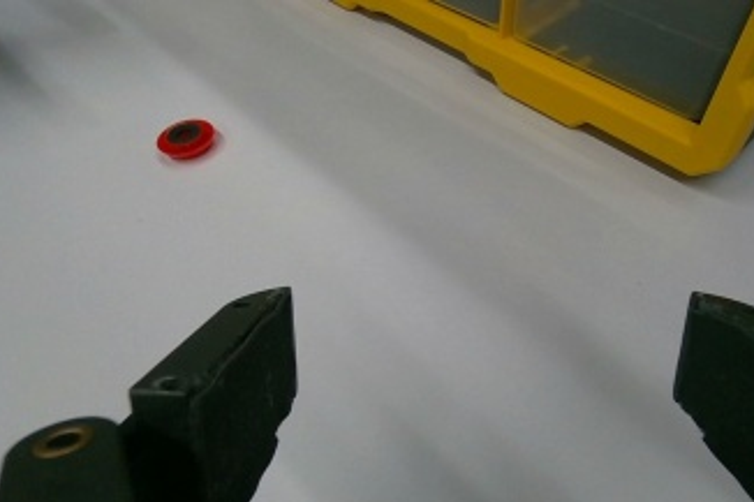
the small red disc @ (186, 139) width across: 2.9 centimetres
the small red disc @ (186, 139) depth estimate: 26.3 centimetres
